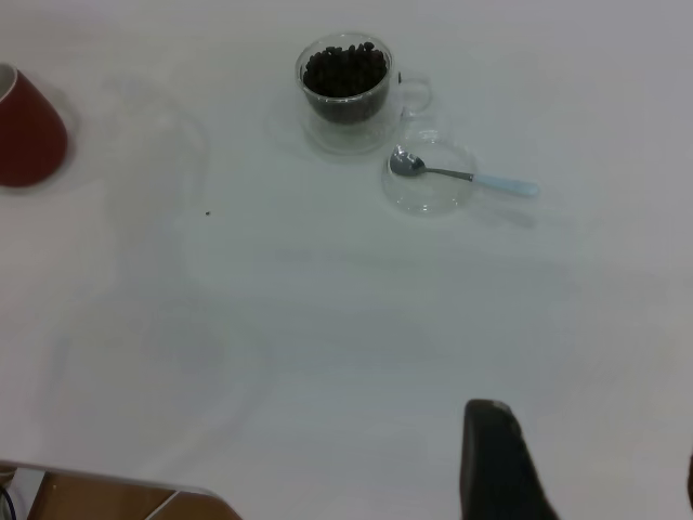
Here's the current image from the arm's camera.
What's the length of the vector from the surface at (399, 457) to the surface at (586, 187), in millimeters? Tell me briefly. 287 millimeters
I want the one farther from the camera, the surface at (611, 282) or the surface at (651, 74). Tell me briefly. Probably the surface at (651, 74).
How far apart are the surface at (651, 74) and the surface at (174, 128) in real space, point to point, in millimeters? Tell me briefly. 465 millimeters
